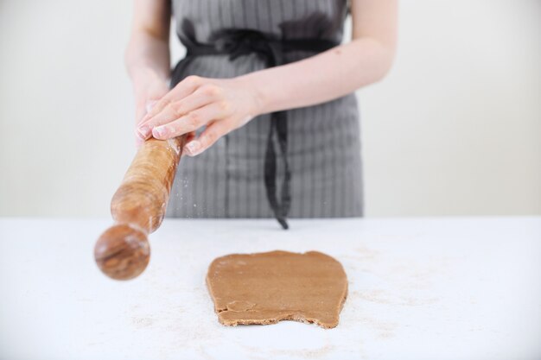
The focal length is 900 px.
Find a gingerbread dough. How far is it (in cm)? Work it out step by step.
Location: (277, 287)
Edges: (208, 287), (346, 289)
Size in the image = √((346 - 208)² + (289 - 287)²) = 138 px
True size ≈ 16.9 cm
Distance from the camera = focal length × true size / size in the image = 900 × 16.9 / 138 = 110.2 cm
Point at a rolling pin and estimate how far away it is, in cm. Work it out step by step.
Location: (139, 208)
Edges: (111, 277), (165, 141)
Size in the image = √((165 - 111)² + (277 - 141)²) = 146 px
True size ≈ 15.3 cm
Distance from the camera = focal length × true size / size in the image = 900 × 15.3 / 146 = 94.3 cm
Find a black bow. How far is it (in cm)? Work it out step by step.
Location: (278, 118)
Edges: (240, 30), (287, 227)
Size in the image = √((287 - 240)² + (227 - 30)²) = 203 px
True size ≈ 32.9 cm
Distance from the camera = focal length × true size / size in the image = 900 × 32.9 / 203 = 145.9 cm
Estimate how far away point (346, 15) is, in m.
1.53
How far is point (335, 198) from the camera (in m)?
1.51
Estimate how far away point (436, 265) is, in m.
1.21
